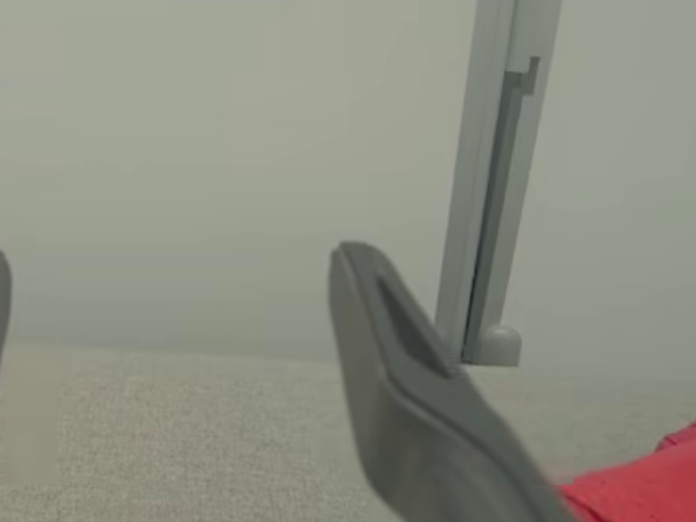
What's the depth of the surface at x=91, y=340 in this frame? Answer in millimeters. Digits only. 787
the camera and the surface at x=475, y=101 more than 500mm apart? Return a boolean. true
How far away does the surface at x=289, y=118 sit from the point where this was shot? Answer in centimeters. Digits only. 72
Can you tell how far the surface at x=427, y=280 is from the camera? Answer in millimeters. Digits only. 799
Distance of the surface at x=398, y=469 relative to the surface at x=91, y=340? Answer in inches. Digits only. 30
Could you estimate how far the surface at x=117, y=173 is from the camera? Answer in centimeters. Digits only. 72
